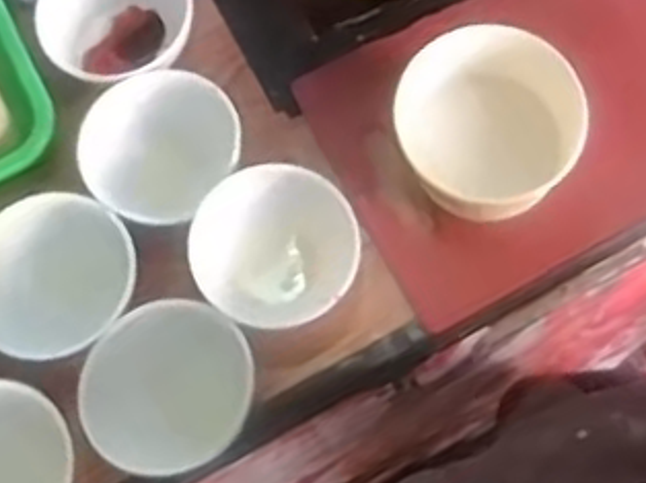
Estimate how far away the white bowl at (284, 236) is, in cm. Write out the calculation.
Opposite edges: (187, 247), (362, 246)
True span ≈ 10.2 cm
Span in pixels = √((362 − 187)² + (247 − 246)²) = 175 px
Focal length ≈ 1170 px
Distance = focal length × true span ÷ span in pixels = 1170 × 10.2 ÷ 175 = 68.2 cm
